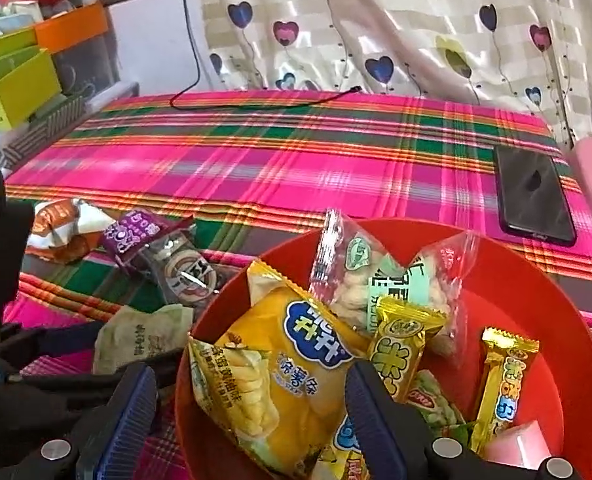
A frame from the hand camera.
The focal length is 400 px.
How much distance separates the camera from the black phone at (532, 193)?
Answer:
13.7 in.
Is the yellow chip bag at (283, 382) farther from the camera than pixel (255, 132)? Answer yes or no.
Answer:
No.
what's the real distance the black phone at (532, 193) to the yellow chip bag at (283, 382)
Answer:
12.5 in.
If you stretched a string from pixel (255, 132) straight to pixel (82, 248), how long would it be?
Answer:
10.5 in.
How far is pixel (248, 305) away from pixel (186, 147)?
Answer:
13.0 in.
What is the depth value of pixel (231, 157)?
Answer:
17.9 in.
